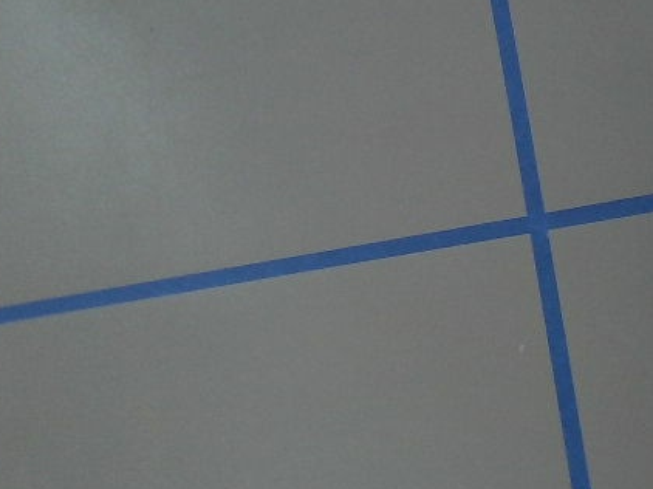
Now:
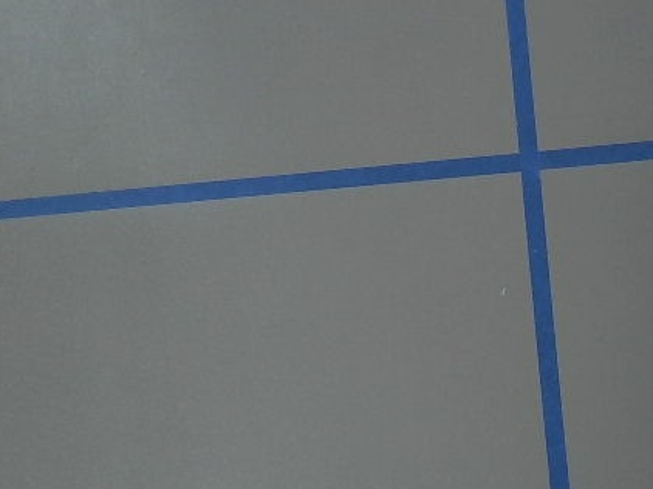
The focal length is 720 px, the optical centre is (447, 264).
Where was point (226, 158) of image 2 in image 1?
[253, 242]
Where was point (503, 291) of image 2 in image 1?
[523, 349]
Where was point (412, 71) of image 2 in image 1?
[420, 148]
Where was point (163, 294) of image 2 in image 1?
[202, 375]
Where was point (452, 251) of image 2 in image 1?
[471, 314]
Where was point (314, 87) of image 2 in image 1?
[331, 170]
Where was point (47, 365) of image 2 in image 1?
[98, 450]
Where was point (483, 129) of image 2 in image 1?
[491, 195]
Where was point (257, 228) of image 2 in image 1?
[286, 305]
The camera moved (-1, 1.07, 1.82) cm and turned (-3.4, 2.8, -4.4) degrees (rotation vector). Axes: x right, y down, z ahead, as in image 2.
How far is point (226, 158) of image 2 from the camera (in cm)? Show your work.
In image 1: (253, 242)
Lens distortion: small
Corrected for the turn = (253, 242) rotated by (3.4, -2.8, 4.4) degrees = (218, 182)
Disparity in y = 182 − 158 = 24 px
Pixels from centre = 182 − 264 = -82 px
Depth = (focal length × move down − pixels from centre × move ahead) / disparity = (720 × 1.07 − (-82) × 1.82) / 24 = (770.4 − (-149.24)) / 24 = 919.64 / 24 = 38.3 cm
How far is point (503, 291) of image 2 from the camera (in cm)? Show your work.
In image 1: (523, 349)
Lens distortion: small
Corrected for the turn = (523, 349) rotated by (3.4, -2.8, 4.4) degrees = (482, 310)
Disparity in x = 482 − 503 = -21 px
Pixels from centre = 482 − 447 = 35 px
Depth = (focal length × move right − pixels from centre × move ahead) / disparity = (720 × (-1) − 35 × 1.82) / (-21) = (-720 − 63.7) / (-21) = -783.7 / (-21) = 37.3 cm
